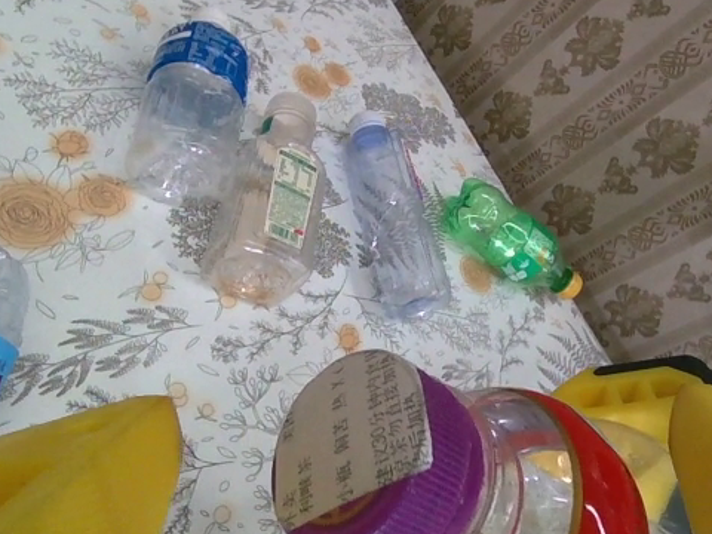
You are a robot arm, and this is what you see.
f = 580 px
Input: Do I correct left or right to get aligned with the blue-labelled bottle seen at <183, 150>?
Output: Left.
Input: From the wrist camera view, how far is the white cap seen at <367, 117> from the fingertips (mm)?
Output: About 427 millimeters.
Input: Forward distance along the approach axis, fingertips to the blue-labelled bottle seen at <183, 150> (mm)?
Output: About 269 millimeters.
